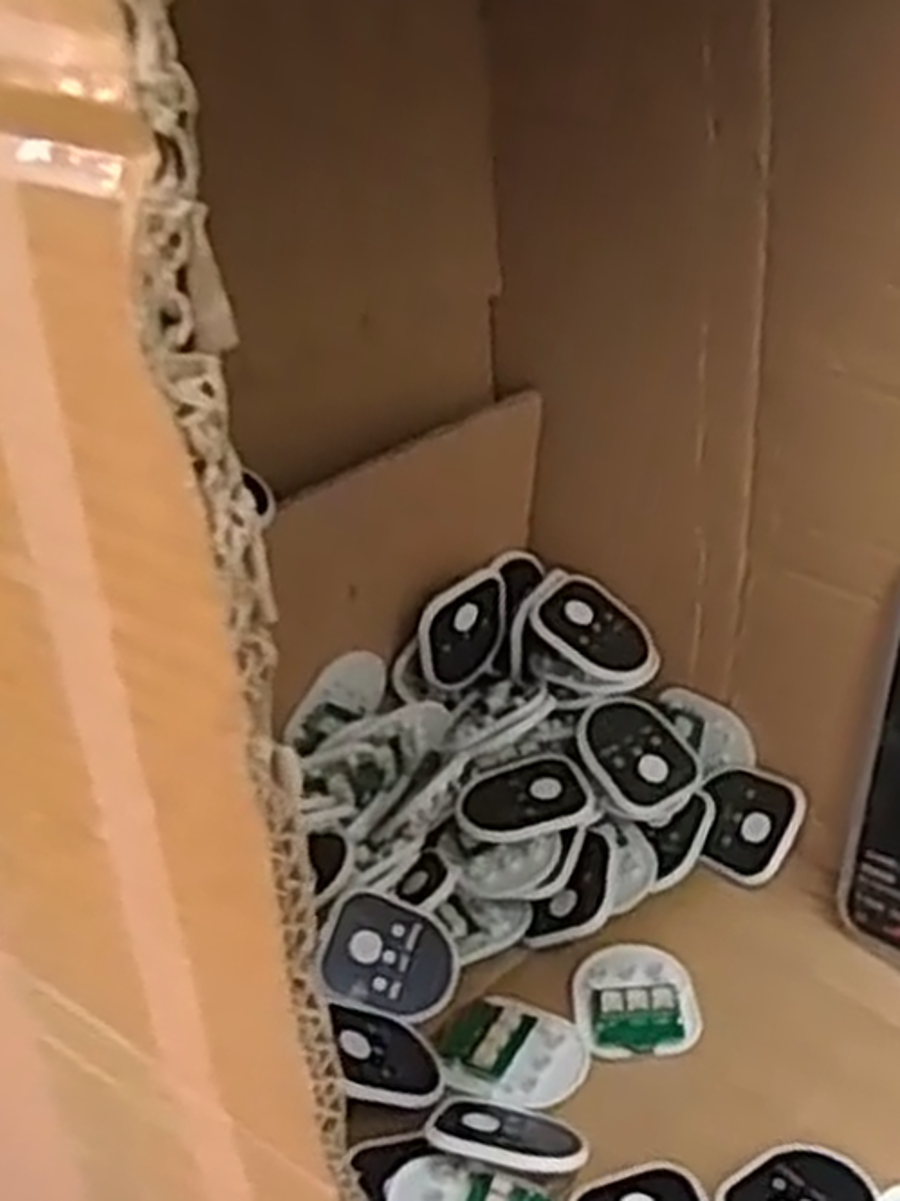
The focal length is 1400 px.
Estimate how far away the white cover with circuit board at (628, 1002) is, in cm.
57.9
